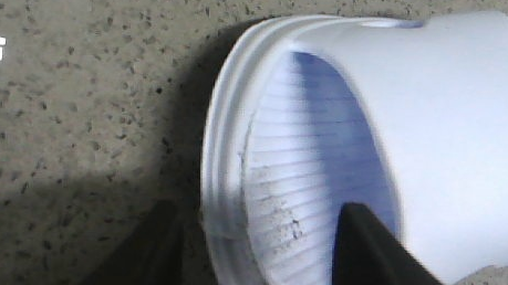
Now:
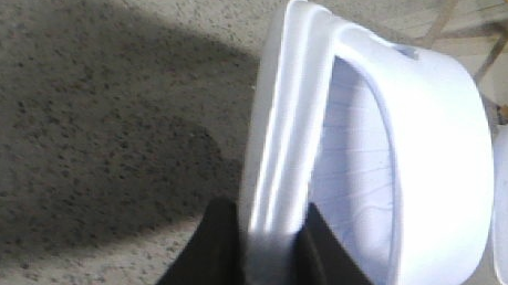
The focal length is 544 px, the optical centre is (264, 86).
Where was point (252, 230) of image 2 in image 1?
moved
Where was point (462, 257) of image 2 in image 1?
moved
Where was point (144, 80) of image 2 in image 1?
hidden
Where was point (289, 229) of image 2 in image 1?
moved
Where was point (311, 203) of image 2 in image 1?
moved
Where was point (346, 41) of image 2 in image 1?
moved
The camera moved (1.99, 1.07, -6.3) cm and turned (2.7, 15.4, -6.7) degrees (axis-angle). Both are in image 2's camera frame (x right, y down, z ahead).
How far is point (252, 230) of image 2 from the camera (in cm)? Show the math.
In image 1: it moved, so can't triangulate
Depth: about 9.8 cm
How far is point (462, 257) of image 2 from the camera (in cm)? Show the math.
In image 1: it moved, so can't triangulate
Depth: about 18.6 cm
